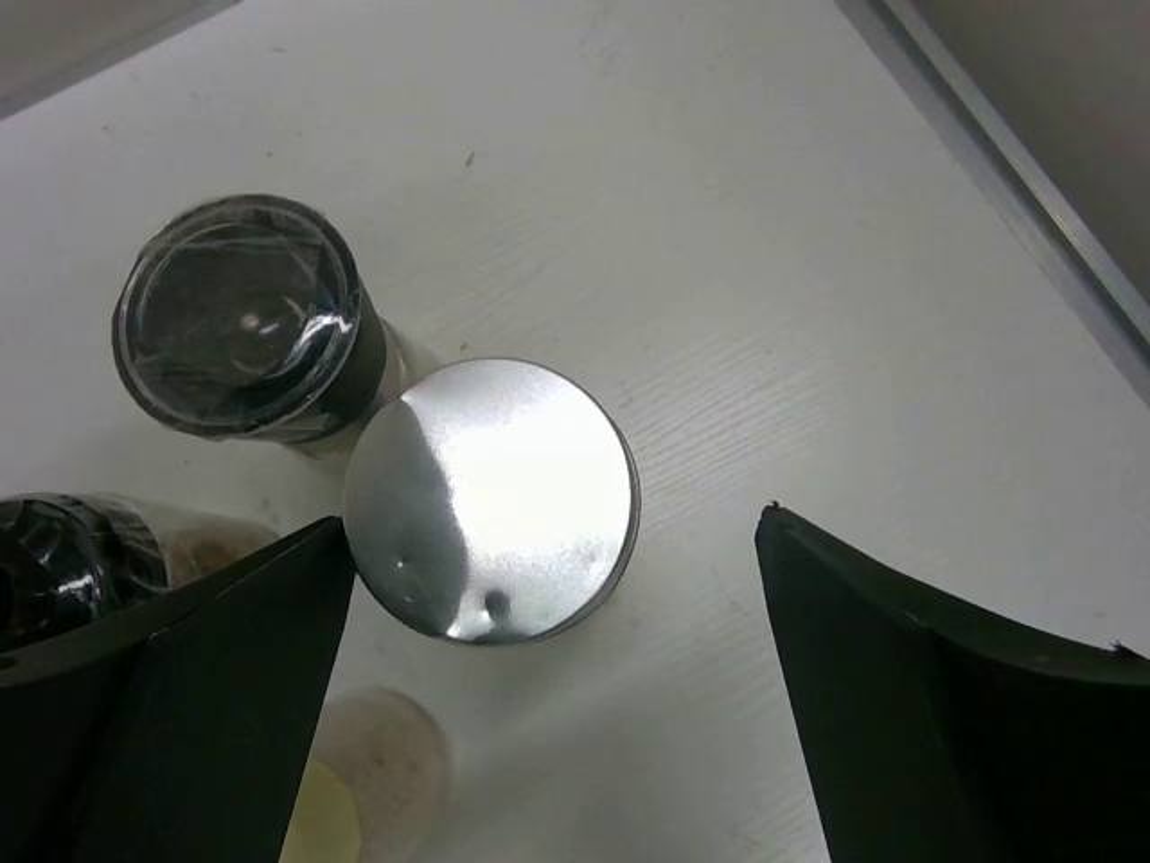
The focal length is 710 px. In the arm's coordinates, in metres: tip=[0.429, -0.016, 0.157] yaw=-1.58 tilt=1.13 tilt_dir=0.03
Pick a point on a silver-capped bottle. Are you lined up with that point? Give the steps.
Silver-capped bottle: at (489, 498)
Going straight down, the gripper lands at: (554, 529)
Offset right in the image ≈ -0.008 m
Offset up in the image ≈ 0.002 m
Image right, in the arm's axes = (cos(yaw), sin(yaw)) = (cos(-1.58), sin(-1.58)) = (-0.009, -1.000)
Image up, in the arm's axes = (-sin(yaw), cos(yaw)) = (1.000, -0.009)
Move = offset right * image right + offset up * image up = -0.008 * (-0.009, -1.000) + 0.002 * (1.000, -0.009) = (0.002, 0.008) m
New position = tip + move = (0.429, -0.016) + (0.002, 0.008) = (0.431, -0.008) m
Length of the move = sqrt(0.002^2 + 0.008^2) = 0.008 m
Lined up (within 0.02 m)? 0.008 < 0.02, so yes
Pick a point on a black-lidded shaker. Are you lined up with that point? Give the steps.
Black-lidded shaker: at (243, 315)
Going straight down, the gripper lands at: (554, 529)
Offset right in the image ≈ -0.077 m
Offset up in the image ≈ 0.054 m
Image right, in the arm's axes = (cos(yaw), sin(yaw)) = (cos(-1.58), sin(-1.58)) = (-0.009, -1.000)
Image up, in the arm's axes = (-sin(yaw), cos(yaw)) = (1.000, -0.009)
Move = offset right * image right + offset up * image up = -0.077 * (-0.009, -1.000) + 0.054 * (1.000, -0.009) = (0.055, 0.077) m
New position = tip + move = (0.429, -0.016) + (0.055, 0.077) = (0.484, 0.061) m
Length of the move = sqrt(0.055^2 + 0.077^2) = 0.095 m
Lined up (within 0.02 m)? 0.095 >= 0.02, so no
